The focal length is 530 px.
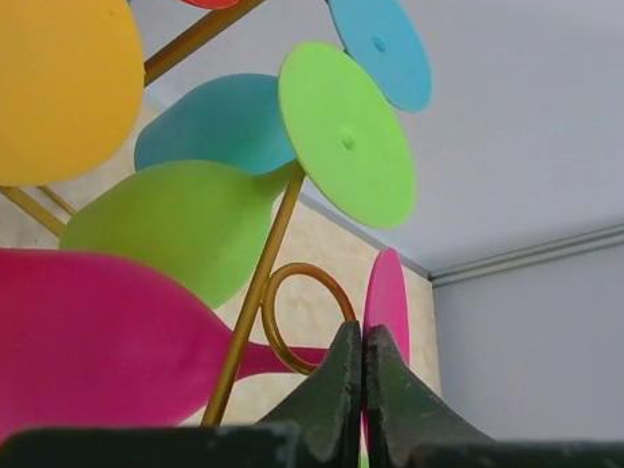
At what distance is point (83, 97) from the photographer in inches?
4.60

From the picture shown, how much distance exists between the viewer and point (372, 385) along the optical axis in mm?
97

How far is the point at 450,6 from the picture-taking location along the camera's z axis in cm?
51.2

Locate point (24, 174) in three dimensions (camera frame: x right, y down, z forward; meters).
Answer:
(-0.052, -0.011, 0.102)

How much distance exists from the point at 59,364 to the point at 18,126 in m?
0.09

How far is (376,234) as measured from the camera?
0.94m

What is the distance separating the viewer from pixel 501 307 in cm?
102.1

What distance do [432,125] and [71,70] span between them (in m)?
0.61

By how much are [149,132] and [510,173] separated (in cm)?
59.7

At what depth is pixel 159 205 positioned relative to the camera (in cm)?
23.6

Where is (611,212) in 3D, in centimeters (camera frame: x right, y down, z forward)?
(52.9, -3.9, 88.0)

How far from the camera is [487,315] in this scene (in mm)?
1033

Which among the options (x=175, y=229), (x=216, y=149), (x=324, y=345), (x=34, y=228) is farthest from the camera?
(x=324, y=345)

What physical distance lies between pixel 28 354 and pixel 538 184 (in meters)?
0.78

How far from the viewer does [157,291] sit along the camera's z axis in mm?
184

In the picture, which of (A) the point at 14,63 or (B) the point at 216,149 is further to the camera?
(B) the point at 216,149
